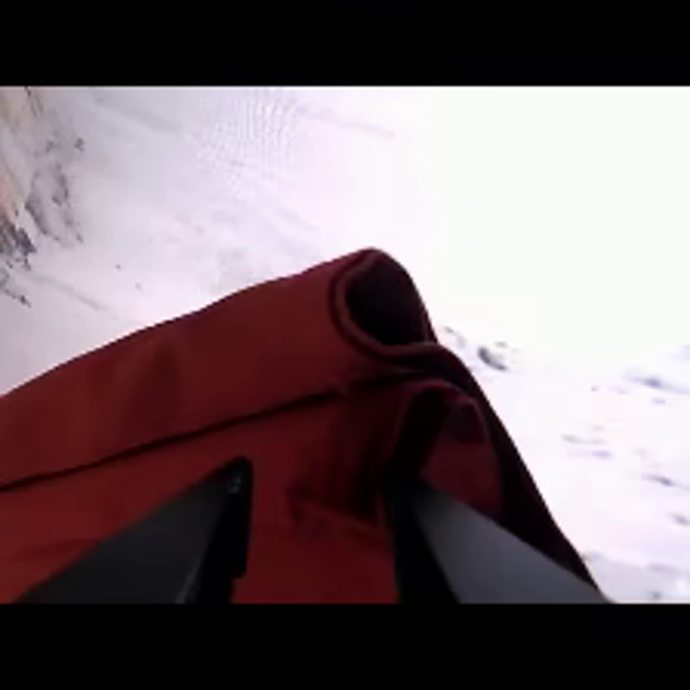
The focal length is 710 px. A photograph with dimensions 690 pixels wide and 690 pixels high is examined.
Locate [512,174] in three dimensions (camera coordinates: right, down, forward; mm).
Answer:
(51, -50, 169)

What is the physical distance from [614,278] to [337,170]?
78 mm

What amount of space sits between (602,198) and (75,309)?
204 millimetres

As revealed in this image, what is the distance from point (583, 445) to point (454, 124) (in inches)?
3.44

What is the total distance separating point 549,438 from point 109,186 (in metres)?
0.17

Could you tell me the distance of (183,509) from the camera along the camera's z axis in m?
0.13

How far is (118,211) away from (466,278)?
131 millimetres

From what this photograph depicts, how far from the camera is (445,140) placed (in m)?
0.17

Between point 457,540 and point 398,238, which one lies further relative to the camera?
point 398,238

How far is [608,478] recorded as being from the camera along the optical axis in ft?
0.60

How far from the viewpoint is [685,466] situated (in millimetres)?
170

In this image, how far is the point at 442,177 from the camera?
178 mm

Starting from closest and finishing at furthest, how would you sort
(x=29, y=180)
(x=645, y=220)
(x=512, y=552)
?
1. (x=512, y=552)
2. (x=645, y=220)
3. (x=29, y=180)

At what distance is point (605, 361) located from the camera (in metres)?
0.17

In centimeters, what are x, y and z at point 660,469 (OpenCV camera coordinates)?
(8.8, 2.1, 17.4)

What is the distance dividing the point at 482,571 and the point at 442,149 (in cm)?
11.1

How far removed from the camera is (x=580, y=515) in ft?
0.63

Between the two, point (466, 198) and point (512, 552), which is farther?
point (466, 198)

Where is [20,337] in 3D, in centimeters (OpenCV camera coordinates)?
(-12.5, -2.1, 31.7)

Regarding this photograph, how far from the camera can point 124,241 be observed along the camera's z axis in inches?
10.03

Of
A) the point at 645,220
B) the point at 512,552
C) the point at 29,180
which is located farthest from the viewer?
the point at 29,180

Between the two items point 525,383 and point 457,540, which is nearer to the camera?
point 457,540

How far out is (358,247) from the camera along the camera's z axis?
0.20 metres
